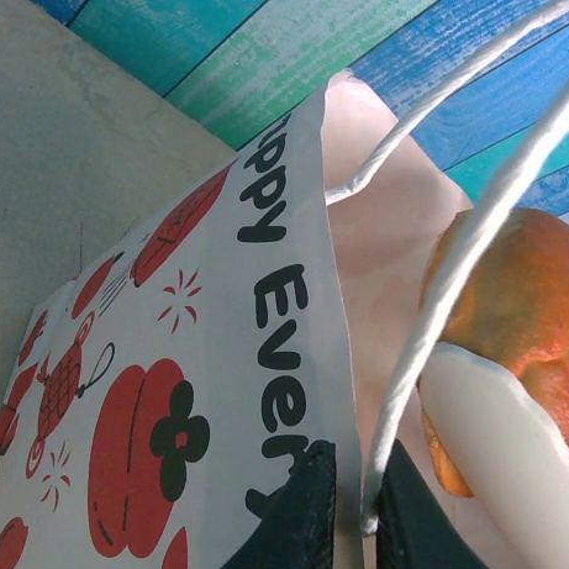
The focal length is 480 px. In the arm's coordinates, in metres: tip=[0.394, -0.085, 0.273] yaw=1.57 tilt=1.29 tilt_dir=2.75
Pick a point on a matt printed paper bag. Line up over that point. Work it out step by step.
Matt printed paper bag: pixel (182, 370)
Where the gripper would land: (102, 520)
Error right in the image ≈ -0.011 m (as if seen from straight overhead; perspective puts the point's pixel right of the landing spot)
Error up in the image ≈ 0.032 m
Image right, in the arm's axes = (cos(yaw), sin(yaw)) = (cos(1.57), sin(1.57)) = (0.001, 1.000)
Image up, in the arm's axes = (-sin(yaw), cos(yaw)) = (-1.000, 0.001)
Move = error right · image right + error up · image up = -0.011 · (0.001, 1.000) + 0.032 · (-1.000, 0.001) = (-0.032, -0.011) m
New position = tip + move = (0.394, -0.085) + (-0.032, -0.011) = (0.362, -0.096) m
Distance to move = √((-0.032)² + (-0.011)²) = 0.034 m
Lined up already (within 0.02 m)? 0.034 ≥ 0.02, so no
